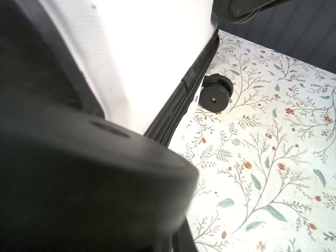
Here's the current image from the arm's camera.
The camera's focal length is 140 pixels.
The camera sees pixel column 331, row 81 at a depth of 37.3 centimeters.
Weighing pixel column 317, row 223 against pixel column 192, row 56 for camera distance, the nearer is pixel column 192, row 56.
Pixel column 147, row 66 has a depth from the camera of 9.3 centimeters.
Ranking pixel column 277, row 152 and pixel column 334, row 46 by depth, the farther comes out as pixel column 334, row 46.
